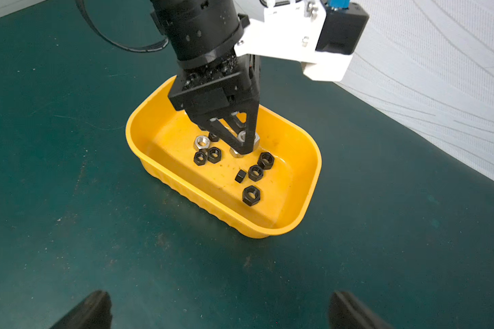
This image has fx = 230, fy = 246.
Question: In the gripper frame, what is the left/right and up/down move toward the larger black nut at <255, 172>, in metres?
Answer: right: 0.060 metres; down: 0.071 metres

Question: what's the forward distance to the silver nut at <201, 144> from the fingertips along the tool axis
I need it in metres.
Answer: ~0.294 metres

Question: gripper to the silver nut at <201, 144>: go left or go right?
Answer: left

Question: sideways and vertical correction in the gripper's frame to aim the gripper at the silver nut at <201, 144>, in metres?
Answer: left: 0.028 metres; down: 0.036 metres

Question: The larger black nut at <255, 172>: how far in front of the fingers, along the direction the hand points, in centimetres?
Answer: ~26.7 centimetres

